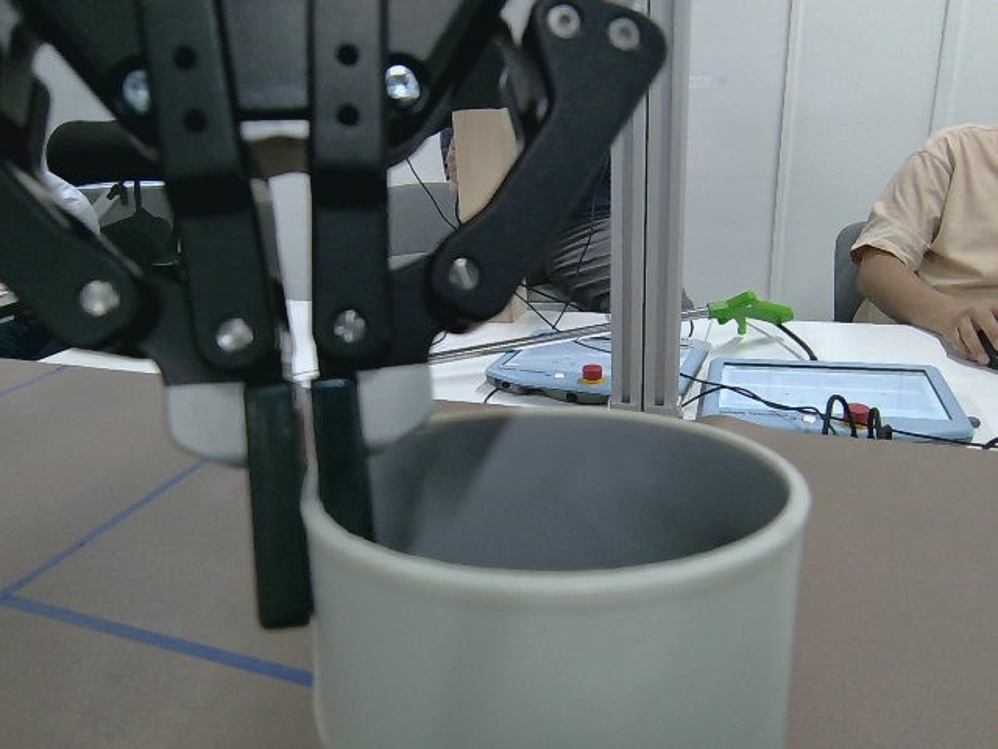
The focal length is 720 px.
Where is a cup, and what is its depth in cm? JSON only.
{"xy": [577, 578], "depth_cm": 8.7}
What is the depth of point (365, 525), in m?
0.126
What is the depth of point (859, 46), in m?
2.155
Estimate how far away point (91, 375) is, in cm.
96.2
